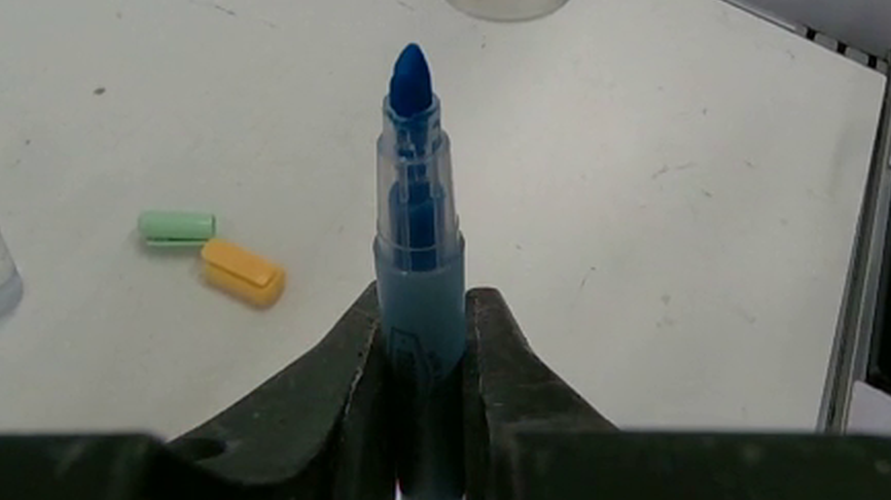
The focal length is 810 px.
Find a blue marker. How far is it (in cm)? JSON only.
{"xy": [420, 245], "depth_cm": 9.7}
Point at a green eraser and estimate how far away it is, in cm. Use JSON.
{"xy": [163, 227], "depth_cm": 44.3}
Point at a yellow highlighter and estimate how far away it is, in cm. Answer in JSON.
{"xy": [245, 276], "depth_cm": 43.2}
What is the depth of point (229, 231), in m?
0.465
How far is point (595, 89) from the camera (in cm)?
60.1
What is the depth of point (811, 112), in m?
0.637
